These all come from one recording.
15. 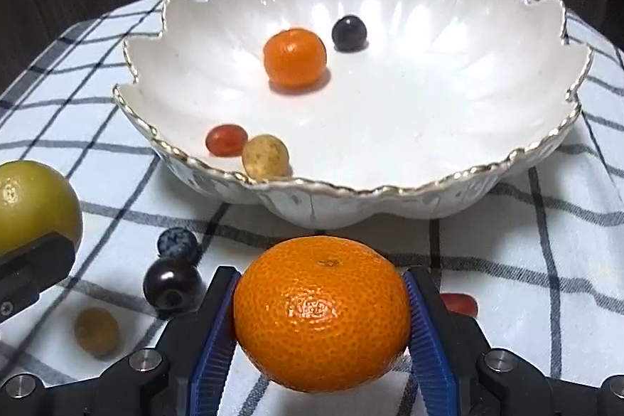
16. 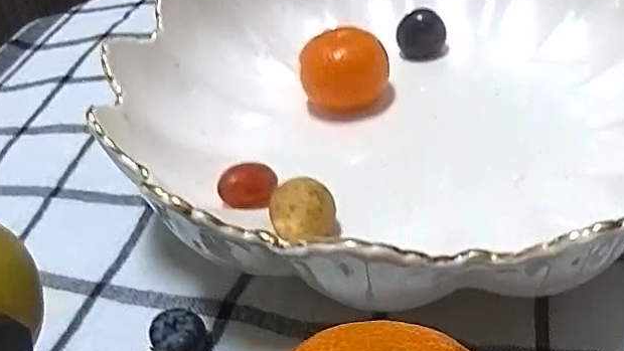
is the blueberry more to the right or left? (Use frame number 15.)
left
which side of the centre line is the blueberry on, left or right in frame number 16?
left
